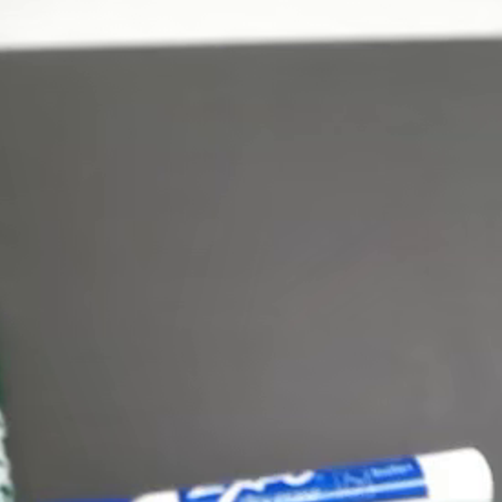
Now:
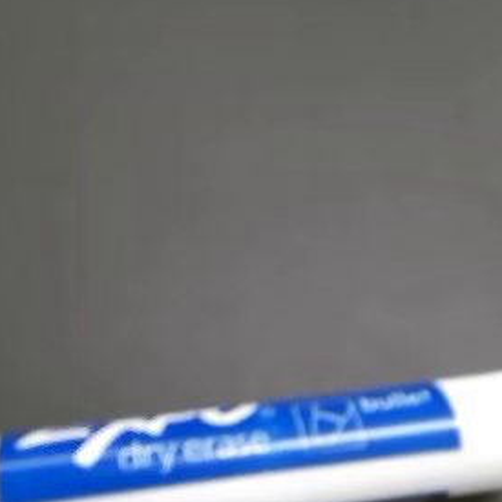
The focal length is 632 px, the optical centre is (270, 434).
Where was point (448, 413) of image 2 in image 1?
[421, 476]
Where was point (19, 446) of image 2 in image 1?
[189, 496]
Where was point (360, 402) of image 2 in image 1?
[371, 470]
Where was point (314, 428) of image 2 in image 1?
[346, 485]
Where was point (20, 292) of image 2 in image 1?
[175, 402]
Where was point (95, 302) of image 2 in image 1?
[217, 406]
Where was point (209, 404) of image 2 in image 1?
[284, 466]
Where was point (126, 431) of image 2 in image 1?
[244, 488]
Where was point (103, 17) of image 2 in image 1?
[216, 225]
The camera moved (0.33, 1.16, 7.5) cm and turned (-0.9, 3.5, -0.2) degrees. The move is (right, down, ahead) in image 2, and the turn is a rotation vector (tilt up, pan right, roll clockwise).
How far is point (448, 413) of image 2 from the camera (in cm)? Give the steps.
Same point in image 1: (421, 476)
Lens distortion: small
Without the rotation = (421, 476) rotated by (0.9, -3.5, 0.2) degrees = (380, 466)
Shift in x = 380 − 448 = -68 px
Pixels from centre = 380 − 270 = 110 px
Depth = (focal length × move right − pixels from centre × move ahead) ÷ shift = (632 × 0.33 − 110 × 7.5) ÷ (-68) = (208.56 − 825) ÷ (-68) = -616.44 ÷ (-68) = 9.1 cm
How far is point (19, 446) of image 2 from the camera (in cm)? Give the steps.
Same point in image 1: (189, 496)
Lens distortion: small
Without the rotation = (189, 496) rotated by (0.9, -3.5, 0.2) degrees = (149, 486)
Shift in x = 149 − 19 = 130 px
Pixels from centre = 149 − 270 = -121 px
Depth = (focal length × move right − pixels from centre × move ahead) ÷ shift = (632 × 0.33 − (-121) × 7.5) ÷ 130 = (208.56 − (-907.5)) ÷ 130 = 1116.06 ÷ 130 = 8.6 cm
